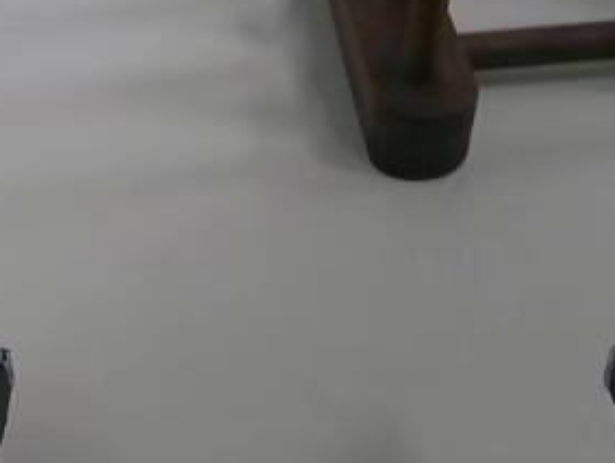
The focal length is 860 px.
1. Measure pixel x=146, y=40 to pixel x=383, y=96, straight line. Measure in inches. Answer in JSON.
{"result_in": 3.2}
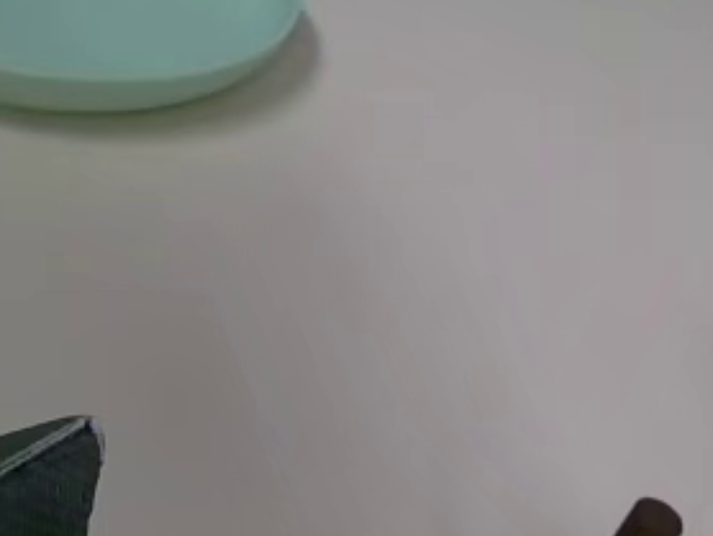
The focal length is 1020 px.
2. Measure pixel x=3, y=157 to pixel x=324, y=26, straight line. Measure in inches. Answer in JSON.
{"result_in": 7.0}
